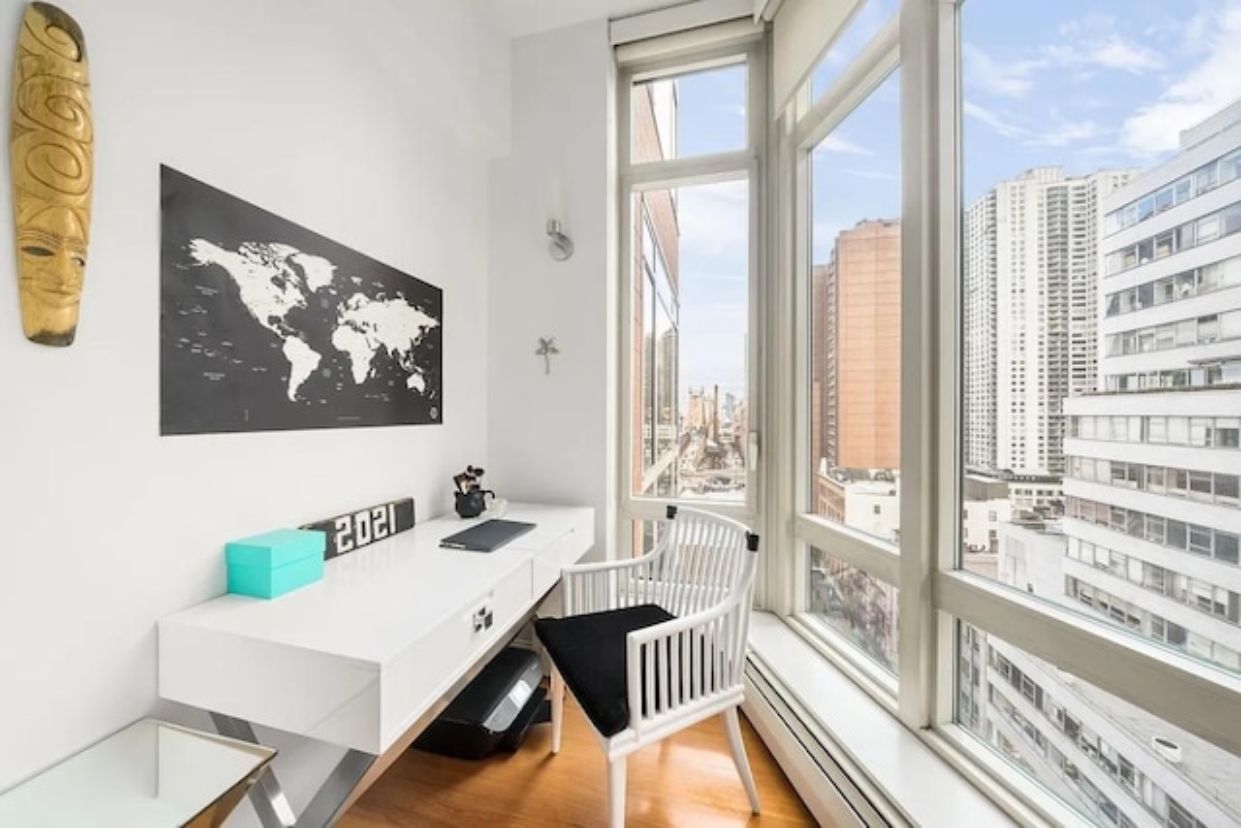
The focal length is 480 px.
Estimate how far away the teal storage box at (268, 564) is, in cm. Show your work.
Edge pixels: (224, 564), (324, 564)
True size ≈ 24.8 cm
Size in the image = 324 - 224 = 100 px
Depth = focal length · true size / size in the image = 480 · 24.8 / 100 = 119.0 cm
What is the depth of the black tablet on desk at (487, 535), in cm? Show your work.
Edge pixels: (439, 545), (535, 525)
True size ≈ 35.9 cm
Size in the image = √((535 - 439)² + (545 - 525)²) = 98 px
Depth = focal length · true size / size in the image = 480 · 35.9 / 98 = 175.8 cm
